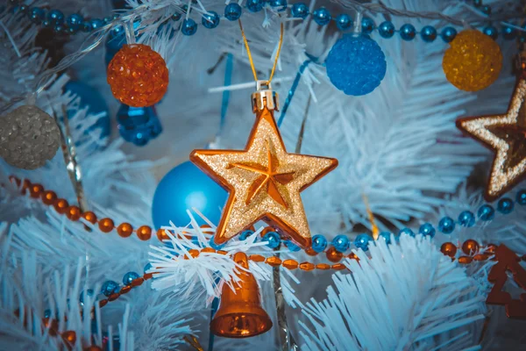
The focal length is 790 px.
- camera to the yellow glitter bauble at (x=472, y=60) distance pls
- 16.2 inches
- The golden bell ornament at (x=241, y=307) is less than 40 inches from camera, true?
- Yes
- From where this photo was taken, how far away is the blue glossy bauble at (x=187, y=196)?
- 16.3 inches
